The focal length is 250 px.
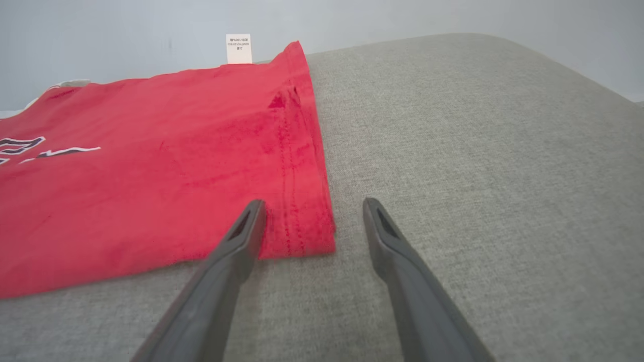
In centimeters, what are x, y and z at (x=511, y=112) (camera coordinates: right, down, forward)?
(12.7, -5.9, 16.1)

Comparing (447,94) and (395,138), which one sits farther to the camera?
(447,94)

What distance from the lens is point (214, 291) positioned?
6.7 centimetres

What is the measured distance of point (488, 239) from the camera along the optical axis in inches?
4.01

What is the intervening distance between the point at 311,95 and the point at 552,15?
0.563 m

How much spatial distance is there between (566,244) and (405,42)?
0.269 metres

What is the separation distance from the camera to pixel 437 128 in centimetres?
15.3

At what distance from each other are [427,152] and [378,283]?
0.273 feet

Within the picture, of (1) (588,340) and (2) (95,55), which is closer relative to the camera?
(1) (588,340)

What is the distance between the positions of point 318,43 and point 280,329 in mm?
455

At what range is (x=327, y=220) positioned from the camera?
0.353 feet

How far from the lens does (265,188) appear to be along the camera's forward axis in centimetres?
12.5

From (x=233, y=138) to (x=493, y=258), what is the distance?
147 mm

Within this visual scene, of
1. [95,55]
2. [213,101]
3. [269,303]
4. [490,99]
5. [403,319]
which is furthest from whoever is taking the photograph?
[95,55]

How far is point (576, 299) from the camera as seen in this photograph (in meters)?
0.085

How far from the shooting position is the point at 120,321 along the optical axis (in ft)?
0.308

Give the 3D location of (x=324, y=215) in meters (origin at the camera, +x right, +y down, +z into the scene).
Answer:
(0.001, 0.007, 0.108)

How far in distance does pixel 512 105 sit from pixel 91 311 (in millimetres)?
263

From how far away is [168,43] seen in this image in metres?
0.386

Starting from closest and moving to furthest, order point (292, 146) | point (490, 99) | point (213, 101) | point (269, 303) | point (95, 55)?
point (269, 303)
point (292, 146)
point (490, 99)
point (213, 101)
point (95, 55)

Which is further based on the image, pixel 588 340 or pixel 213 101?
pixel 213 101

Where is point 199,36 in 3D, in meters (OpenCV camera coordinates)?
(-0.197, -0.261, 0.385)

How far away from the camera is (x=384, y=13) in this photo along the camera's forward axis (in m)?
0.397
